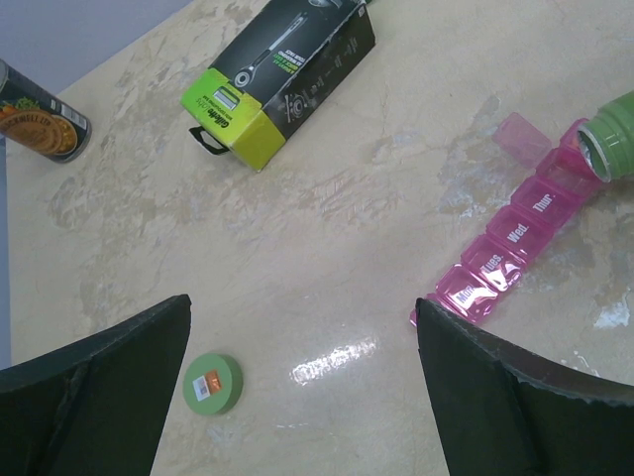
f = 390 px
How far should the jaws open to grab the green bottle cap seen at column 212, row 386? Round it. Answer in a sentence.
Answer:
The width of the green bottle cap seen at column 212, row 386 is 2 in.
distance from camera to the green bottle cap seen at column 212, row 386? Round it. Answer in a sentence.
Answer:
As far as I can tell, the green bottle cap seen at column 212, row 386 is 13 in from the camera.
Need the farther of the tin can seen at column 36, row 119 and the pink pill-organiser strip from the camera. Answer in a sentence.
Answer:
Seen from the camera, of the tin can seen at column 36, row 119 and the pink pill-organiser strip the further one is the tin can.
